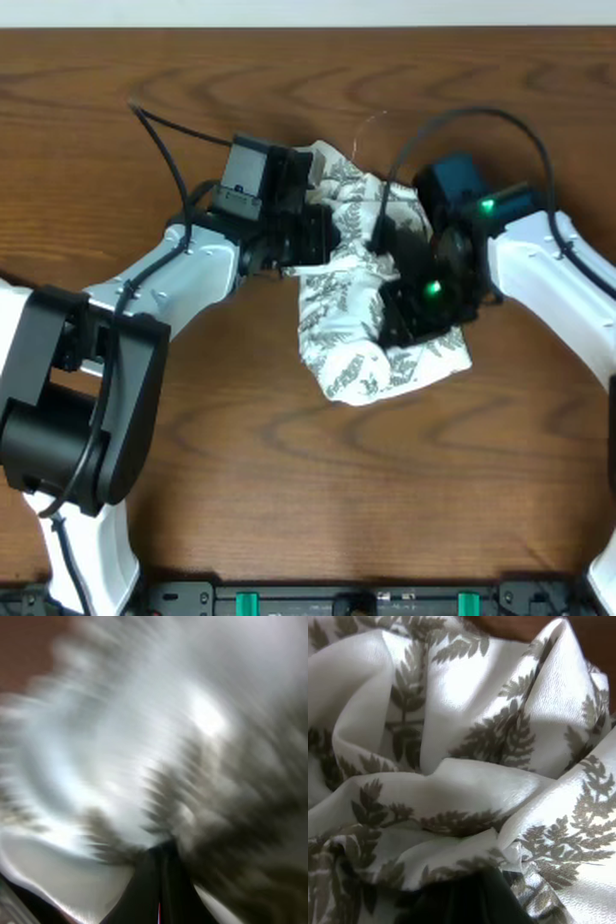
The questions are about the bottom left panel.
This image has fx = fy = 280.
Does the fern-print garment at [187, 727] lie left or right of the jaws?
right
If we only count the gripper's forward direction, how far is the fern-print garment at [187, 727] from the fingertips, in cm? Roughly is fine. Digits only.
7
